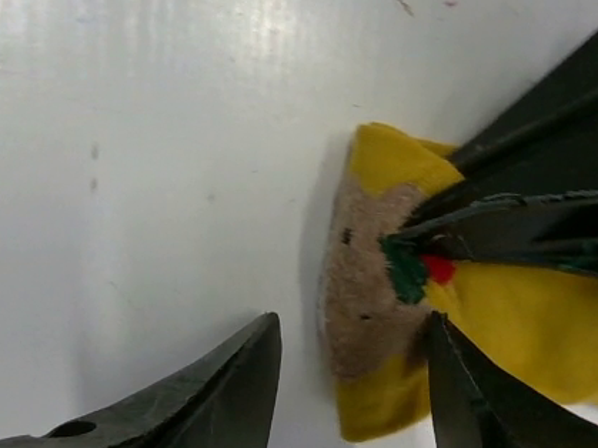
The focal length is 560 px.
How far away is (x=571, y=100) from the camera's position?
0.119 m

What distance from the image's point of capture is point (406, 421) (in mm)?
155

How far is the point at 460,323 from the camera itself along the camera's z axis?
156mm

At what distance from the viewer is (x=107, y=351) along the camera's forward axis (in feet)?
0.485

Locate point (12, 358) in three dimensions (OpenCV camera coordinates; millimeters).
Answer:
(-69, 33, 142)

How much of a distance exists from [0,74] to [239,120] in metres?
0.052

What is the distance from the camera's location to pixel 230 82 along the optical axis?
14.5 cm

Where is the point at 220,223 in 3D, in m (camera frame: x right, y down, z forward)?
(-0.020, 0.000, 0.150)

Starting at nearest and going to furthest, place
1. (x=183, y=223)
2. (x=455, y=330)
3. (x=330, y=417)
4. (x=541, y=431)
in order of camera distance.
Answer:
(x=541, y=431) < (x=455, y=330) < (x=183, y=223) < (x=330, y=417)

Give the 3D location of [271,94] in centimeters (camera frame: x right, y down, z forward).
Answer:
(-0.7, -3.3, 14.9)

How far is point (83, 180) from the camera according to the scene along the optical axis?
140 mm

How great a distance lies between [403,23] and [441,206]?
54 millimetres

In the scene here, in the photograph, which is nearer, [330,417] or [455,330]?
[455,330]

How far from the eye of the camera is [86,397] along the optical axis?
14.8 cm

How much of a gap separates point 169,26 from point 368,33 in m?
0.051

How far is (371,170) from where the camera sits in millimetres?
140

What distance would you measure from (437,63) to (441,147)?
2.4cm

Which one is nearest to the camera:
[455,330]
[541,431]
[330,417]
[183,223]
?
[541,431]

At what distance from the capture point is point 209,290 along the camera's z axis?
152 millimetres

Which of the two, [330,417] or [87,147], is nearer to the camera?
[87,147]

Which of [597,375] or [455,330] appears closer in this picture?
[455,330]

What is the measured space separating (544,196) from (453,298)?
0.049m

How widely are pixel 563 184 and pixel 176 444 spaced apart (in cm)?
8.8
